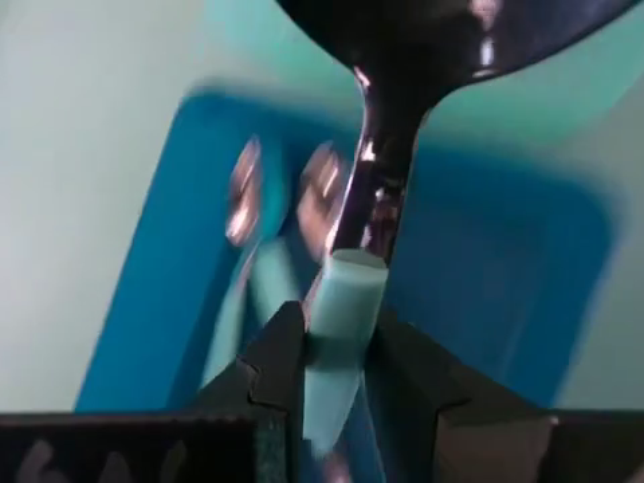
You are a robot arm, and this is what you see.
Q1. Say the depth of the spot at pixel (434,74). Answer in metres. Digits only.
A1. 0.099

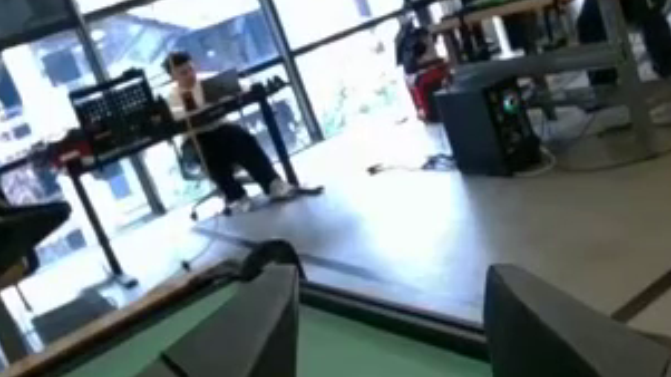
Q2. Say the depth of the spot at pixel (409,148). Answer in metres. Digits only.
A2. 4.754

